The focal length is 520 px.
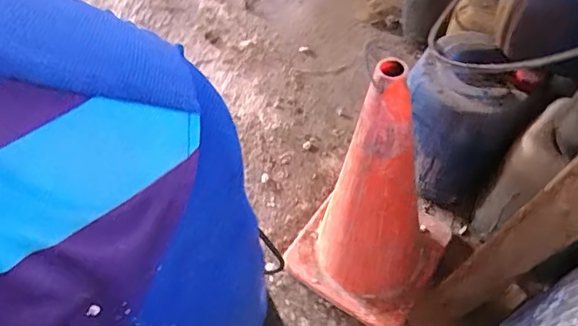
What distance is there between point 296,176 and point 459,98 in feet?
1.763

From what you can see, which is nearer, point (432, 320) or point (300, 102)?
point (432, 320)

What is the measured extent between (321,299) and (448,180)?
0.459 m

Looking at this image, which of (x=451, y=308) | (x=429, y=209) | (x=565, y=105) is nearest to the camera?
(x=565, y=105)

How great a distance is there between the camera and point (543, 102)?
1199mm

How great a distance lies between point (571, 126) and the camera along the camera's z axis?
43.18 inches

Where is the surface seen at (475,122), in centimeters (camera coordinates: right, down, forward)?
(44.0, -9.6, 123.0)

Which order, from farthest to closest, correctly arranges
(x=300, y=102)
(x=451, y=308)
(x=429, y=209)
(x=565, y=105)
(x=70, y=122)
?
(x=300, y=102)
(x=429, y=209)
(x=451, y=308)
(x=565, y=105)
(x=70, y=122)

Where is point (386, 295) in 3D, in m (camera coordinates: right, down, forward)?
(0.250, 0.339, 1.323)

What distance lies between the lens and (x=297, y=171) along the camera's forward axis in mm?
1561

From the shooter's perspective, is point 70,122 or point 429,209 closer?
point 70,122

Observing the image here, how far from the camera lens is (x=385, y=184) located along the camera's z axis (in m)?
1.030

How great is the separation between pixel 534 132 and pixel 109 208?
1.159 metres

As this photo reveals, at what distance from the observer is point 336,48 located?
180.9 cm

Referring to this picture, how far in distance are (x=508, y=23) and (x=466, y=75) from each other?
174 millimetres

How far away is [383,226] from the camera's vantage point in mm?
1157

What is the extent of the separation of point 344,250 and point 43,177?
1082 millimetres

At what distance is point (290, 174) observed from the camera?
5.106ft

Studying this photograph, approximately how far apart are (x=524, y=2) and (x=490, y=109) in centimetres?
25.3

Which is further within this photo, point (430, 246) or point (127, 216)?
point (430, 246)

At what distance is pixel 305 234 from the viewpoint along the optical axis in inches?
56.54

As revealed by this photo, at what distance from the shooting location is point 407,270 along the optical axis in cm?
134.0

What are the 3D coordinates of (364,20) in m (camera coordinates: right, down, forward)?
(0.283, -0.531, 1.948)
